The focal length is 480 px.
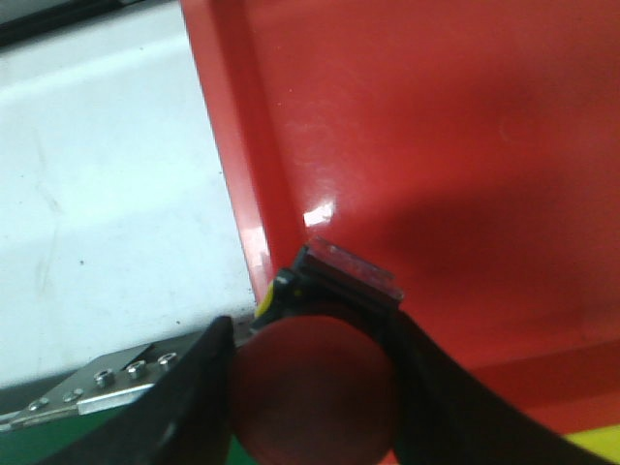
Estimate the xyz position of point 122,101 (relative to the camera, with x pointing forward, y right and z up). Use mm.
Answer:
(251, -96, 63)

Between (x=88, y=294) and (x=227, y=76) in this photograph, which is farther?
(x=88, y=294)

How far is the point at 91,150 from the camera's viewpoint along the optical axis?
0.834 feet

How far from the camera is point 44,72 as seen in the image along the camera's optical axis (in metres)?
0.255

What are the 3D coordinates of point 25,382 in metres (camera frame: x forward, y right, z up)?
(0.266, -0.155, -0.089)

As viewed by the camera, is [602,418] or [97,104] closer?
[602,418]

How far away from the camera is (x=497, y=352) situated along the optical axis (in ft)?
0.762

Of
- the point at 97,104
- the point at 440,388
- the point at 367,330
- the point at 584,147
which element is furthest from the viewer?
the point at 97,104

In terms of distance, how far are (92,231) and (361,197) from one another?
144 millimetres

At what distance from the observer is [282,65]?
0.238 metres

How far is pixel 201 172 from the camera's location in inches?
9.74

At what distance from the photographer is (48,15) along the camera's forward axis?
25.2 cm

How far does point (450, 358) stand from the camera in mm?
91

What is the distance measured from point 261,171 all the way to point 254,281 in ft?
0.165

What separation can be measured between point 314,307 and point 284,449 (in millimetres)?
29

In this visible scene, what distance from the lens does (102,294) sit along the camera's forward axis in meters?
0.258

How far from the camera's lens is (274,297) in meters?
0.110

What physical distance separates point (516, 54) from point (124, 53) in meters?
0.195

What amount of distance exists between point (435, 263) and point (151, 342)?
0.505 ft

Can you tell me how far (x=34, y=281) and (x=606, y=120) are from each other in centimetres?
30.1

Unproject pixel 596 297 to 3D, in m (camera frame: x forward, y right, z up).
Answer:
(0.227, 0.136, -0.036)

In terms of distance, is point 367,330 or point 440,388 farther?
point 367,330

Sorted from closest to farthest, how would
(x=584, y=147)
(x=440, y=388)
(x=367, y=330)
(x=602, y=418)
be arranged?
(x=440, y=388) < (x=367, y=330) < (x=602, y=418) < (x=584, y=147)
